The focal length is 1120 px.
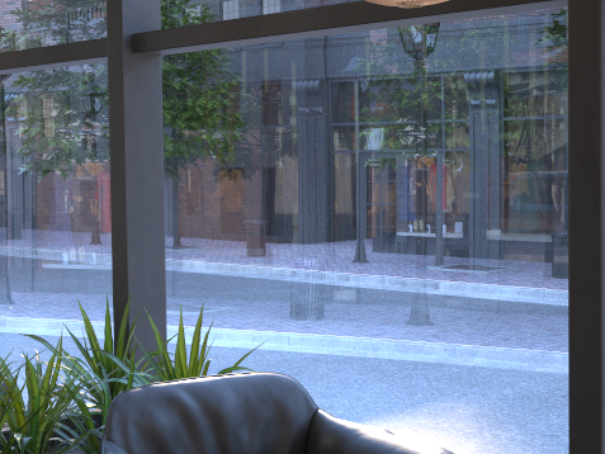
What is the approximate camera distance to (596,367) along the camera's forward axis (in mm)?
3108

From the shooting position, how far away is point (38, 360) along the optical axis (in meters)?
4.34

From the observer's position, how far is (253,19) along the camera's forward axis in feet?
13.1

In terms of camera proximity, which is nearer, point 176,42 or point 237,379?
point 237,379

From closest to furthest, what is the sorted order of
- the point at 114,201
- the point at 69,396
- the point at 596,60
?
the point at 596,60 < the point at 69,396 < the point at 114,201

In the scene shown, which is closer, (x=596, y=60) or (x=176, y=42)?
(x=596, y=60)

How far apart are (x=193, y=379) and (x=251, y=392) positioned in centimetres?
20

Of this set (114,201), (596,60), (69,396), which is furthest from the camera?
(114,201)

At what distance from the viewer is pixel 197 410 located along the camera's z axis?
3560 millimetres

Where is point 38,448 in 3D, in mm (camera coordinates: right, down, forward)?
(-823, 690, 3484)

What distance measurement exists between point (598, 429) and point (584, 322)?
292 millimetres

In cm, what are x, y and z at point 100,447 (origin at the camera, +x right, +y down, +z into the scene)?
(-61, 67, 339)

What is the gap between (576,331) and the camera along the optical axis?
3.15m

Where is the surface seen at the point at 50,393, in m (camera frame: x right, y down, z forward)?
(-0.84, 0.56, 3.72)

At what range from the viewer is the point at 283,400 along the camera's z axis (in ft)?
12.2

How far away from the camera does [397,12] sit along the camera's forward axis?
3568 millimetres

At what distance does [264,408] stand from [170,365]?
0.47m

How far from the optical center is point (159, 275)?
4.62 metres

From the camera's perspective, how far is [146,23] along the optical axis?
453cm

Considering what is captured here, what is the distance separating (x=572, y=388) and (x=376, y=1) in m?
1.35

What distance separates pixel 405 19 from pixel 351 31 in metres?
0.33

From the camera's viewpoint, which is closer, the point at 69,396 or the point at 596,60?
the point at 596,60

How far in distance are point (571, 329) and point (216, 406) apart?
1.15 meters
